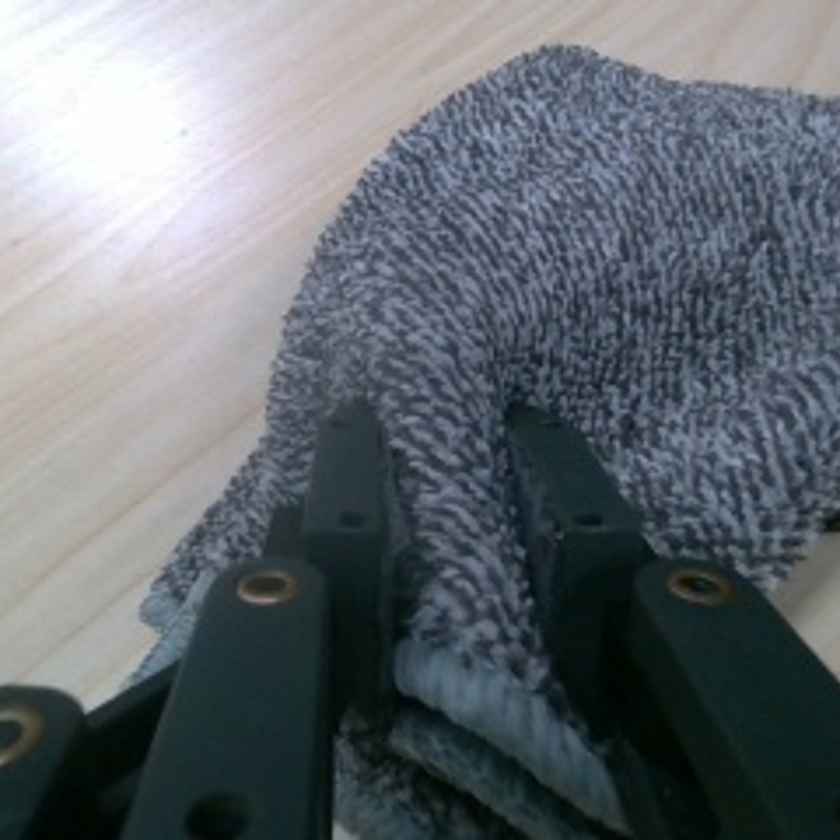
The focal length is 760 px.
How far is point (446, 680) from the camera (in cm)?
7.4
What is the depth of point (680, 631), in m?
0.062
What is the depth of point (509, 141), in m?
0.134
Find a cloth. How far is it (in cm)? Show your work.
Pixel: (680, 285)
Edge pixels: (358, 190), (794, 562)
Span in the image = √((794 - 358)² + (562 - 190)²) = 573 px
Actual span ≈ 9.1 cm
Depth = focal length · actual span / span in the image = 760 · 9.1 / 573 = 12.1 cm
